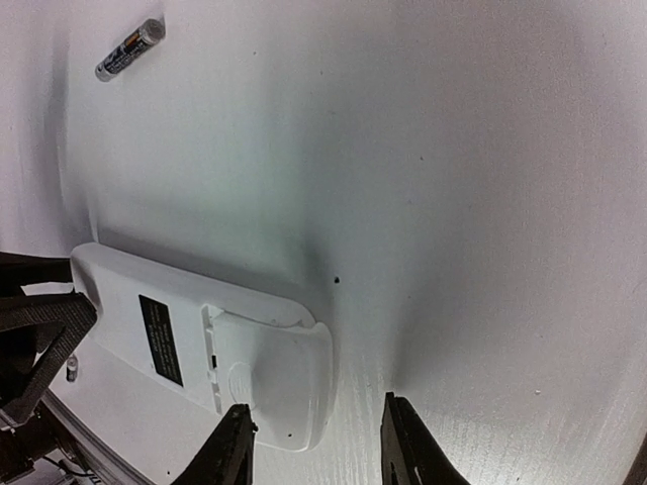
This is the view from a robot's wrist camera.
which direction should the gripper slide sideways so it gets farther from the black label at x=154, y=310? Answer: right
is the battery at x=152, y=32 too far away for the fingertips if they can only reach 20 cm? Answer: no
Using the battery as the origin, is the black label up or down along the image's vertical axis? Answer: down
